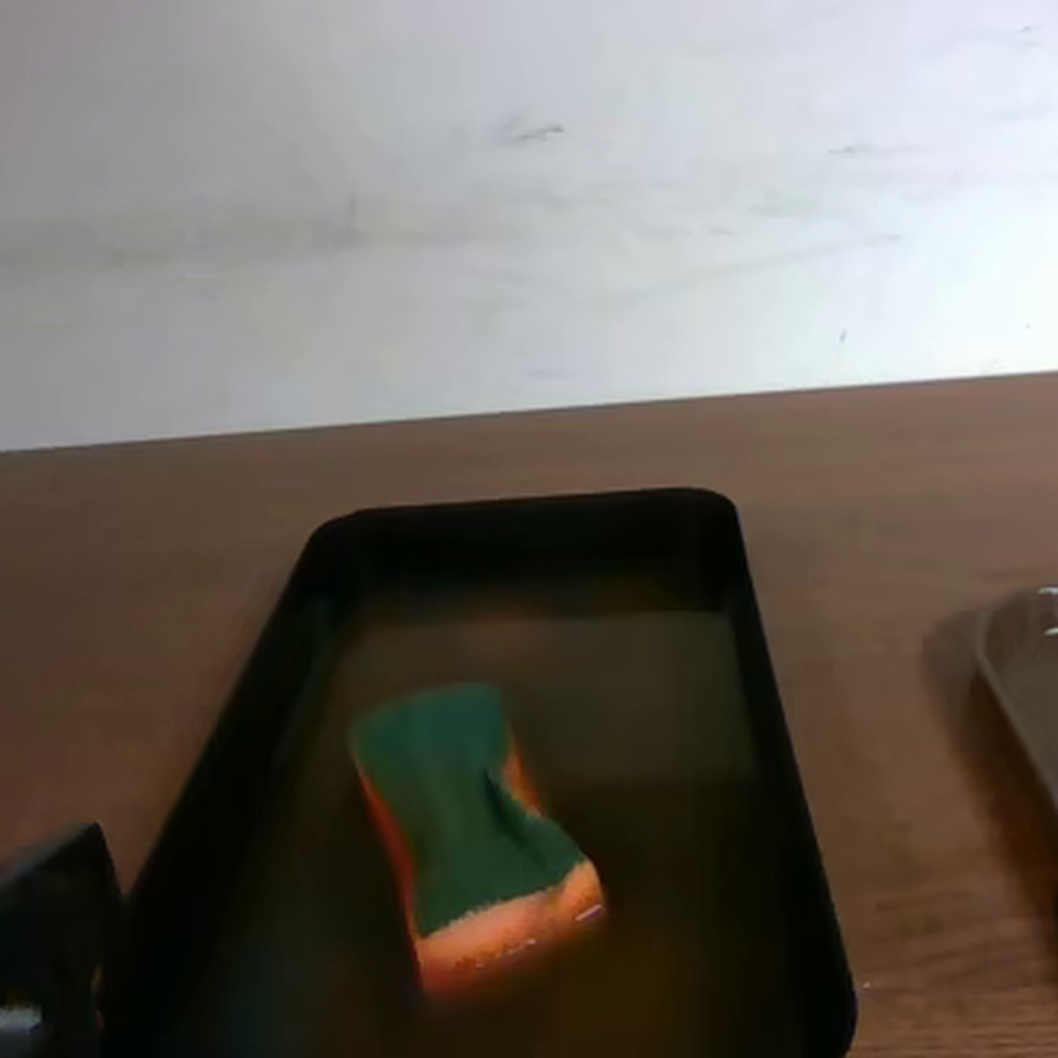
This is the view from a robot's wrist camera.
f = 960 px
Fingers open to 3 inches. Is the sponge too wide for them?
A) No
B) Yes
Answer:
A
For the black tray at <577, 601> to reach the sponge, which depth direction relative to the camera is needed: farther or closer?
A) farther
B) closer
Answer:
B
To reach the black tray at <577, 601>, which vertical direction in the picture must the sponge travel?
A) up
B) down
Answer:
A
